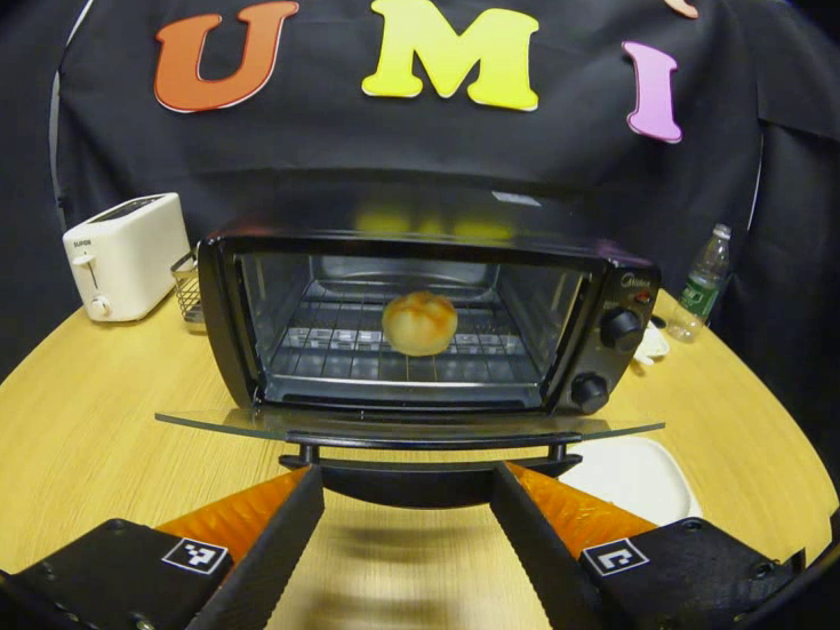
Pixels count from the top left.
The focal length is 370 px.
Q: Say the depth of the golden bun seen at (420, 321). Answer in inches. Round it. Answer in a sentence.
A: Relative to the camera, the golden bun seen at (420, 321) sits at a depth of 11 in.
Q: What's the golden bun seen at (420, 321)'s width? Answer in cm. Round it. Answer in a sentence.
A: In reality, the golden bun seen at (420, 321) is 6 cm wide.
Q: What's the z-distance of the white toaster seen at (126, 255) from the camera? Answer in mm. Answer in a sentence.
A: From where the picture was taken, the white toaster seen at (126, 255) is about 355 mm away.
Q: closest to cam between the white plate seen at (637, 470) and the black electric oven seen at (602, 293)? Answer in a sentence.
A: The white plate seen at (637, 470) and the black electric oven seen at (602, 293) differ in depth, and the closer of them is the black electric oven.
